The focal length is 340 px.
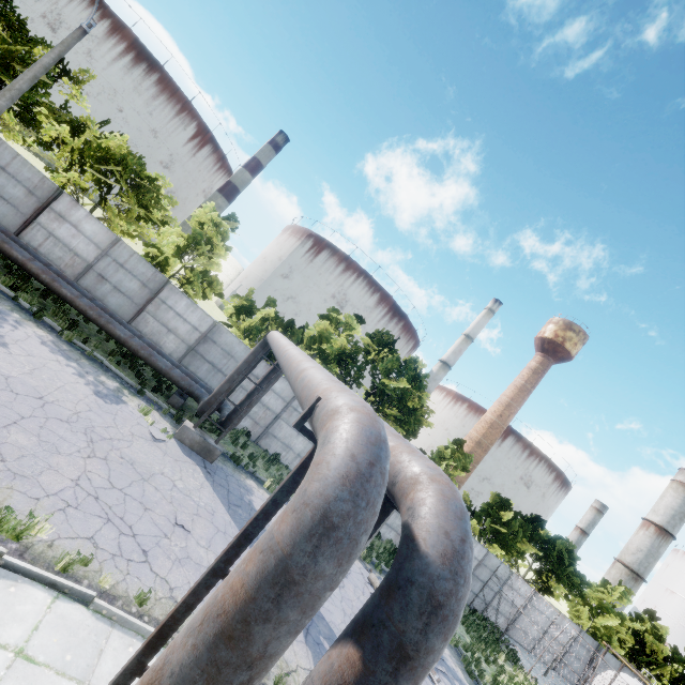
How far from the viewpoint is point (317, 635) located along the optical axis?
918 centimetres

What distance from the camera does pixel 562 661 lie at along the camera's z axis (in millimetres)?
26312

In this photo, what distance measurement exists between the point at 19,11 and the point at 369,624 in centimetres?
10781

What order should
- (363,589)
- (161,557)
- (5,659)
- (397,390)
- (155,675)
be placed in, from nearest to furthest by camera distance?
(155,675)
(5,659)
(161,557)
(363,589)
(397,390)

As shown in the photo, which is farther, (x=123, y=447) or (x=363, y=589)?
(x=363, y=589)

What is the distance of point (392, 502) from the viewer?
3625mm

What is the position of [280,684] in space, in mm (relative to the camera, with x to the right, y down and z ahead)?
(-1264, 7024, 7035)

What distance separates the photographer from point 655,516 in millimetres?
73188

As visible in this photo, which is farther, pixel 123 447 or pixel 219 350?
pixel 219 350

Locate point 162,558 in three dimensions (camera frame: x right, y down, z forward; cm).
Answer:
(-395, 472, 749)

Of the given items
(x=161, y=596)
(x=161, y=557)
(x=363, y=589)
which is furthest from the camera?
(x=363, y=589)

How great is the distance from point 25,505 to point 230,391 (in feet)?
24.3

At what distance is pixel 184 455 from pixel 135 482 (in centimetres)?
308

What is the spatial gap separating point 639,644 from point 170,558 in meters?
42.1

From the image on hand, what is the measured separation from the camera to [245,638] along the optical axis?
78.1 inches

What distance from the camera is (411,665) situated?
7.48 feet

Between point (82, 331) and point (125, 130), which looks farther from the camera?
point (125, 130)

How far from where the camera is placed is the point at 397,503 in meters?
3.22

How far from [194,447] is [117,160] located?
16.6m

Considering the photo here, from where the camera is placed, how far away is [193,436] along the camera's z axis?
1263cm

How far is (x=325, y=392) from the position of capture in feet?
11.2

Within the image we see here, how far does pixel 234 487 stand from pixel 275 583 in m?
12.0

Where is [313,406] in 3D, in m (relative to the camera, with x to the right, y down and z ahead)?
(-0.28, 0.62, 3.31)
